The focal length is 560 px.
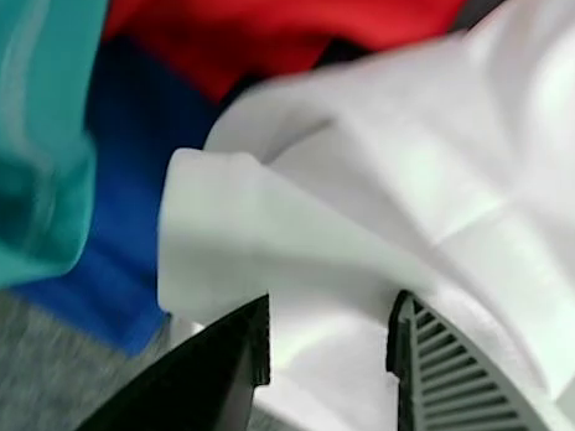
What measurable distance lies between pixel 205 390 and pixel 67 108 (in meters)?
0.063

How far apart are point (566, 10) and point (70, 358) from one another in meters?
0.158

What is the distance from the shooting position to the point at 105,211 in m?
0.151

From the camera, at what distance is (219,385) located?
0.335 ft

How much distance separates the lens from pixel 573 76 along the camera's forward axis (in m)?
0.134

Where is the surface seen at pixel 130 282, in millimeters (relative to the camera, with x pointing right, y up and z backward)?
(-42, -18, -152)

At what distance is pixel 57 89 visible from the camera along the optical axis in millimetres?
113

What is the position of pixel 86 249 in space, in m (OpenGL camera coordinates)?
(-0.054, -0.009, -0.152)

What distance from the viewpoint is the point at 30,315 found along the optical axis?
0.526ft

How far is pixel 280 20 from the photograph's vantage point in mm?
124

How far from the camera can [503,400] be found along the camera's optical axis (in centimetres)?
9.3

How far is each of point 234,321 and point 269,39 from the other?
6.4cm

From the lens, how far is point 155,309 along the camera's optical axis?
15.1 centimetres

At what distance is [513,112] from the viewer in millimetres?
136

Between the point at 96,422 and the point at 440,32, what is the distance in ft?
0.376

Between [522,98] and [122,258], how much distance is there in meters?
0.109

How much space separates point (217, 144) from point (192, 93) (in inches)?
0.57

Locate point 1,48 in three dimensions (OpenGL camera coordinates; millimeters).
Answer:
(-57, 33, -113)
